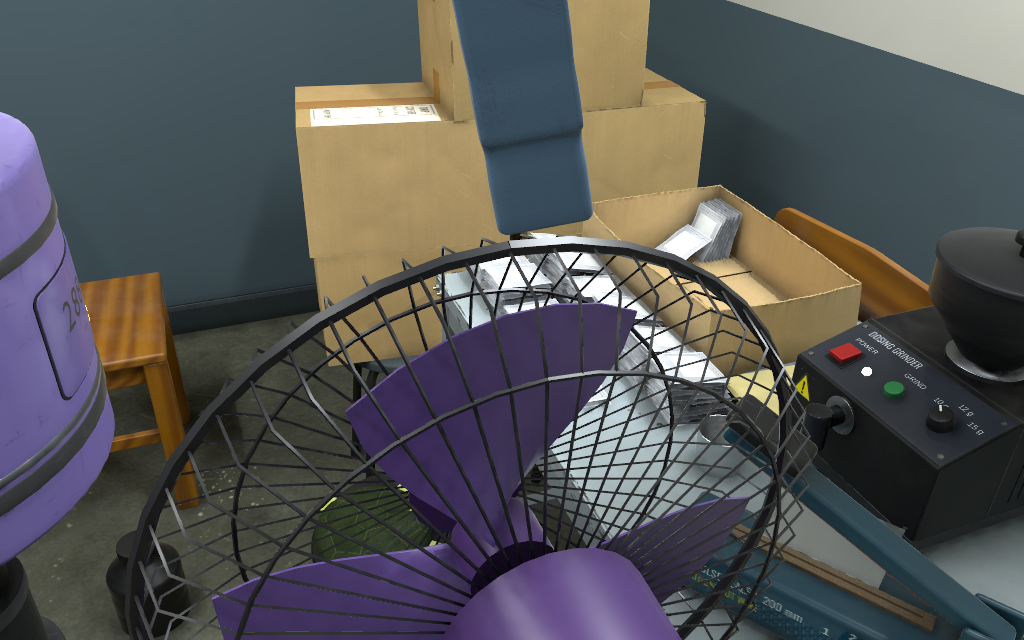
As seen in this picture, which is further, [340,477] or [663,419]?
[340,477]

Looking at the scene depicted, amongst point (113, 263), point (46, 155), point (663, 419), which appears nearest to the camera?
point (663, 419)

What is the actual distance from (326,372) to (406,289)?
0.903 m

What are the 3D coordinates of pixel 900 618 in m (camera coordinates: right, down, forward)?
(0.352, 0.271, 0.755)

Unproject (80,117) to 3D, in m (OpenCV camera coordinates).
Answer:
(-1.172, -0.550, 2.261)

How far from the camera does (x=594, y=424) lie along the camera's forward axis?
43.38 inches

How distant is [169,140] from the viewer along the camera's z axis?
7.791ft

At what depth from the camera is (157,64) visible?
89.26 inches

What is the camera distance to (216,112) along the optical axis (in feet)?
7.824

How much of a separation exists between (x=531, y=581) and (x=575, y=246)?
6.10 inches

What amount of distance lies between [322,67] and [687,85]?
3.458ft

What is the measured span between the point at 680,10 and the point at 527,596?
2216 mm

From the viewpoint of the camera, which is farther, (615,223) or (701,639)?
(615,223)

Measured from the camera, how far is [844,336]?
1.025 metres

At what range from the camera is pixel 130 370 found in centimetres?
178.3

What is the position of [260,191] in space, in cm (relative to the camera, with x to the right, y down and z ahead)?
(-76.9, -39.3, 254.4)

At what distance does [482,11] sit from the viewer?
214mm

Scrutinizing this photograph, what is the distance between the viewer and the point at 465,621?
385mm

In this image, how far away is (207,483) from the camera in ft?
6.804

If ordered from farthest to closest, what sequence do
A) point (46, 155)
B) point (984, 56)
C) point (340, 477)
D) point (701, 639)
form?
point (46, 155), point (340, 477), point (984, 56), point (701, 639)

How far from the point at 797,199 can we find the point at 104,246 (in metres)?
1.941

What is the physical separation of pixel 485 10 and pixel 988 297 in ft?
2.654
